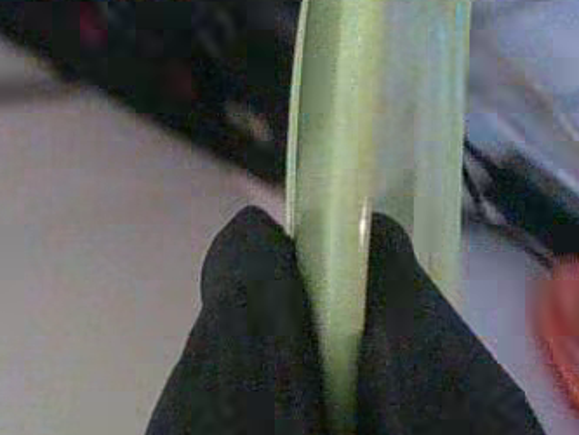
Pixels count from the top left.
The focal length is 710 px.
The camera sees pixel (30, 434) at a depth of 0.197 m.
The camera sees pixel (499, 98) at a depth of 0.569 m.
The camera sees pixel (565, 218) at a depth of 0.502 m.
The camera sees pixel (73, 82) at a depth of 0.344 m.
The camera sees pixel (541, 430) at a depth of 0.064 m.
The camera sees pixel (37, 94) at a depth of 0.319 m.
